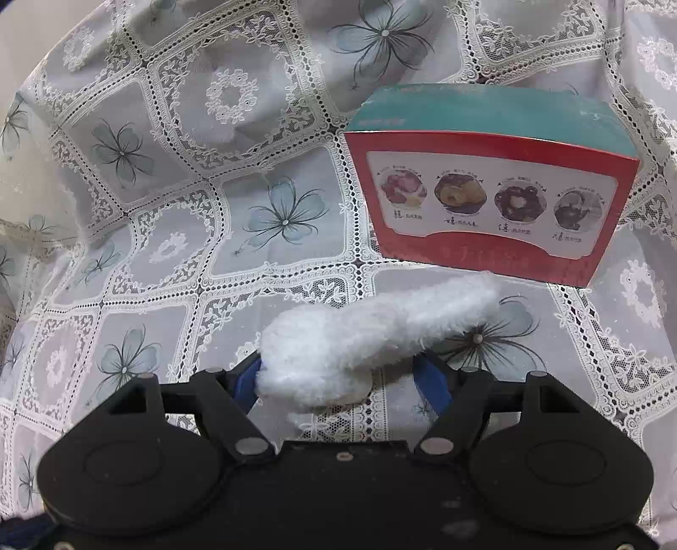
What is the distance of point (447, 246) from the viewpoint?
0.17 metres

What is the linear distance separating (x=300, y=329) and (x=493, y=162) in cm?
10.5

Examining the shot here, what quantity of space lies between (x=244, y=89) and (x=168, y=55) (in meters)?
0.08

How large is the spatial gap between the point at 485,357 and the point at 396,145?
11.2 cm

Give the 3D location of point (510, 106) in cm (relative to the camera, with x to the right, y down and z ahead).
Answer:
(7.8, -8.2, 11.9)

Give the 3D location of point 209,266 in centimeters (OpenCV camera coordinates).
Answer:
(-11.2, -1.0, 24.0)

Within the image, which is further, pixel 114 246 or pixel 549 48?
pixel 114 246

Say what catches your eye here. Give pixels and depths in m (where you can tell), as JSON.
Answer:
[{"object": "red-and-teal carton", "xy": [491, 186], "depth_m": 0.130}, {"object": "lace tablecloth", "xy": [169, 212]}]

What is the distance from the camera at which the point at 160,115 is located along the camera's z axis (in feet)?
0.65

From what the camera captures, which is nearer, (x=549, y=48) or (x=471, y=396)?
(x=471, y=396)

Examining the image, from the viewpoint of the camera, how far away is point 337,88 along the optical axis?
0.20 m

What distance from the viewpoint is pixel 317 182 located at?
253 millimetres

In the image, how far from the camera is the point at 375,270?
0.655 ft

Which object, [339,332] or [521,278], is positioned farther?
[521,278]

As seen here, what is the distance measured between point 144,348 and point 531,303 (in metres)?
0.27

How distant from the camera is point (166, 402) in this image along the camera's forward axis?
78 millimetres

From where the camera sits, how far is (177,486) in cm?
4.0

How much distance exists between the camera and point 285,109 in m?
0.20
